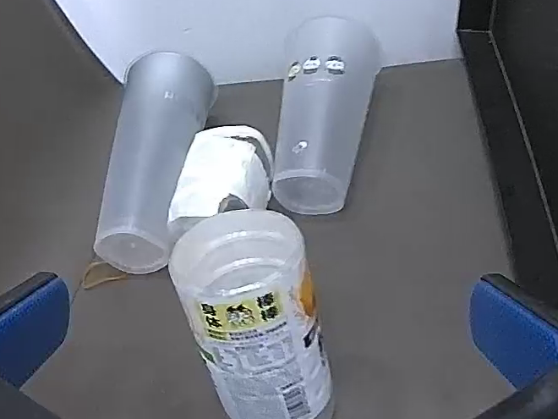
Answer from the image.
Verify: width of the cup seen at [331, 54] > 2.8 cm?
yes
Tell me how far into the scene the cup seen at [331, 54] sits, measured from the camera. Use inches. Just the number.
19.3
